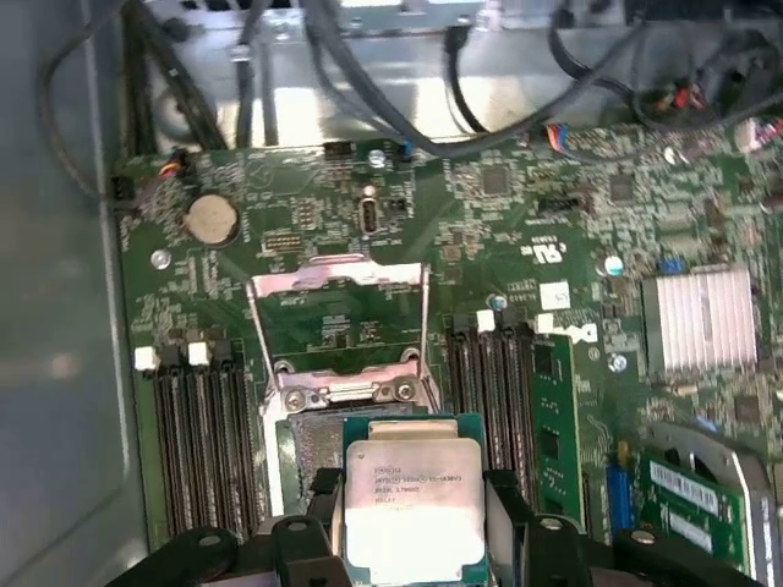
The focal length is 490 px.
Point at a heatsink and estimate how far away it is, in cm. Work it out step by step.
Position in the image: (697, 312)
Edge pixels: (646, 324), (753, 315)
Size in the image = √((753 − 646)² + (324 − 315)²) = 107 px
True size ≈ 4.9 cm
Distance from the camera = focal length × true size ÷ size in the image = 490 × 4.9 ÷ 107 = 22.4 cm
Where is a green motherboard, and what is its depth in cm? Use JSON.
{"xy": [540, 239], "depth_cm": 21.6}
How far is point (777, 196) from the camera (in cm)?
22.4
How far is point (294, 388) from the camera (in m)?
0.20
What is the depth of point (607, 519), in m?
0.22
